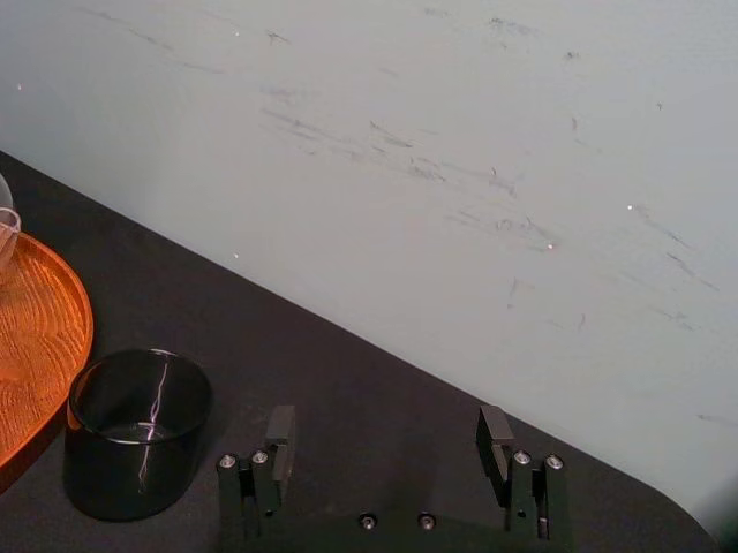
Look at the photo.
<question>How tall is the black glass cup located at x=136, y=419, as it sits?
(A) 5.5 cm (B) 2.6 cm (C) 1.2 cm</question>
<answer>A</answer>
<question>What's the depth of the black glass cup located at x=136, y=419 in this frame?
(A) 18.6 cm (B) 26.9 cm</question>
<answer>B</answer>
